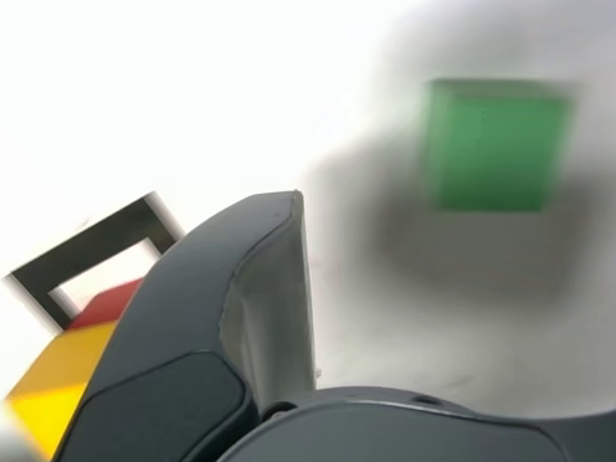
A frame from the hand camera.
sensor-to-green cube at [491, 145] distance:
6.4 in
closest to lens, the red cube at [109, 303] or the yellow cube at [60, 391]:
the yellow cube
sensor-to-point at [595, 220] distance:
8.6 in
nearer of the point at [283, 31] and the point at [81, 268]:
the point at [283, 31]
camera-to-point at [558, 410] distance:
10.5 in
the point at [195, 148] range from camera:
8.4 in
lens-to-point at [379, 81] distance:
7.7 in
